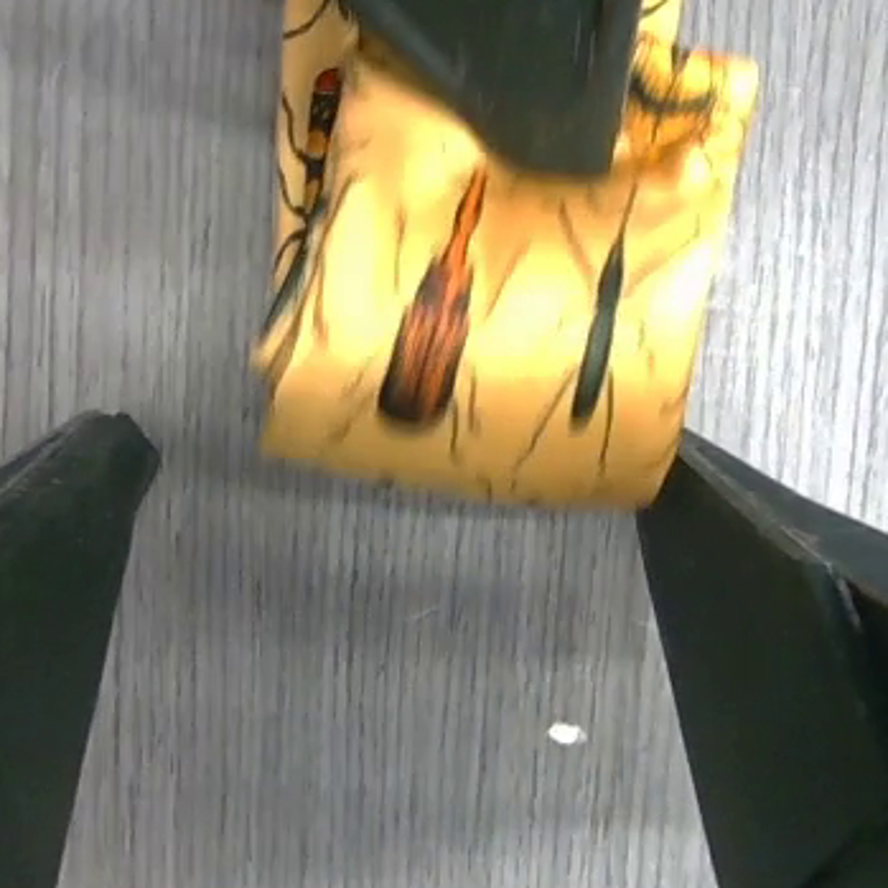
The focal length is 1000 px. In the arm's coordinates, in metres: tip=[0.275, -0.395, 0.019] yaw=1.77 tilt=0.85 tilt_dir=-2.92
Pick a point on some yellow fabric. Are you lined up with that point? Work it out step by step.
Yellow fabric: pixel (451, 347)
Spot straight below the gripper: (384, 443)
Error right in the picture: about 0.009 m
Error up in the picture: about 0.015 m
Picture right, in the arm's axes = (cos(yaw), sin(yaw)) = (cos(1.77), sin(1.77)) = (-0.198, 0.980)
Picture up, in the arm's axes = (-sin(yaw), cos(yaw)) = (-0.980, -0.198)
Move = error right * picture right + error up * picture up = 0.009 * (-0.198, 0.980) + 0.015 * (-0.980, -0.198) = (-0.016, 0.006) m
Target = tip + move = (0.275, -0.395) + (-0.016, 0.006) = (0.259, -0.389) m
Distance to move = sqrt((-0.016)^2 + 0.006^2) = 0.017 m
Lined up (within 0.02 m)? 0.017 < 0.02, so yes
